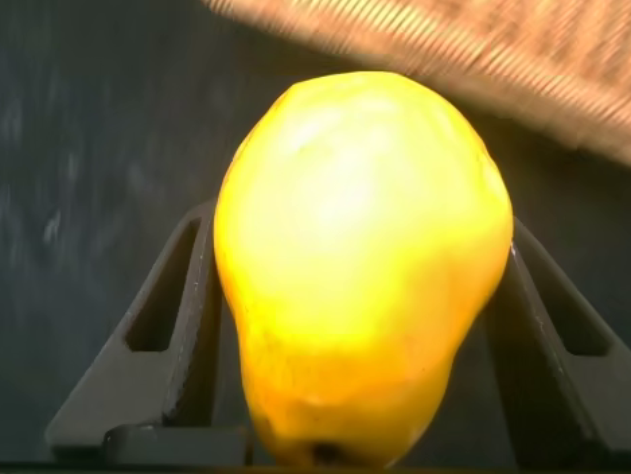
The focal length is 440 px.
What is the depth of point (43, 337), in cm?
24.7
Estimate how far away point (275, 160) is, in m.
0.085
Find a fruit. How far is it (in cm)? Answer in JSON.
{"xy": [358, 264], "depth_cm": 7.3}
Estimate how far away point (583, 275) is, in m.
0.249
